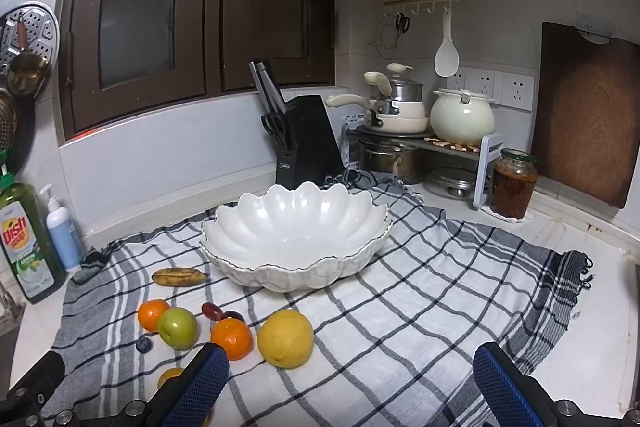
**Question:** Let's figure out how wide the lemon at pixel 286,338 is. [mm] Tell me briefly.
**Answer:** The lemon at pixel 286,338: about 53 millimeters.

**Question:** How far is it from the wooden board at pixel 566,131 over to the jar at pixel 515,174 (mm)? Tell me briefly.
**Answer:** Roughly 188 millimeters.

